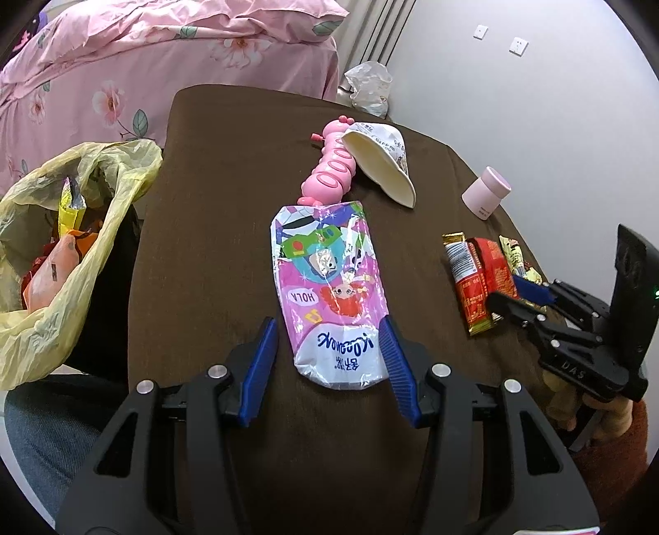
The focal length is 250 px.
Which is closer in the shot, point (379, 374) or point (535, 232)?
point (379, 374)

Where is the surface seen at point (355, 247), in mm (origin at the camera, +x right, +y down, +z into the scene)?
(17, -9, 148)

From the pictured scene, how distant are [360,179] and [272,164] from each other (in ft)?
0.291

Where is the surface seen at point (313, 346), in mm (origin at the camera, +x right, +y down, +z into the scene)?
(-6, 40, 115)

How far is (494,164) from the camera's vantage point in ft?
2.624

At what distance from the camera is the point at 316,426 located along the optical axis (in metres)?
0.105

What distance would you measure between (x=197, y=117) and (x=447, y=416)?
0.313m

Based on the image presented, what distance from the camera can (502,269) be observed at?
177 millimetres

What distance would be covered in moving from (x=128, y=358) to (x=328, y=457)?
0.366 feet

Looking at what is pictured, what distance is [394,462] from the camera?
10.3 centimetres

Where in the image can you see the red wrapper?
(478, 280)

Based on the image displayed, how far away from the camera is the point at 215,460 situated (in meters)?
0.041

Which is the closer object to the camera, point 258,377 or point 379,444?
point 258,377

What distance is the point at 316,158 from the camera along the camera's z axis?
234 mm

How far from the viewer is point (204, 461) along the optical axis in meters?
0.040

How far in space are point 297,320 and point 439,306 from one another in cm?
12.0

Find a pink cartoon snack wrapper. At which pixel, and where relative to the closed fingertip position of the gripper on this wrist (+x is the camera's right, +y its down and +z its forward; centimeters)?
(330, 280), offset (0.2, -2.5, 0.3)

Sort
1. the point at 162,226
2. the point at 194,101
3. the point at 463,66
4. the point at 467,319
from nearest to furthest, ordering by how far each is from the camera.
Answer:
the point at 162,226 < the point at 467,319 < the point at 194,101 < the point at 463,66

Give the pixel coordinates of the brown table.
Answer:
(214, 206)

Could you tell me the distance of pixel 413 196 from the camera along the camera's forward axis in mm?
229

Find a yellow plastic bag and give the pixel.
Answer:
(82, 247)
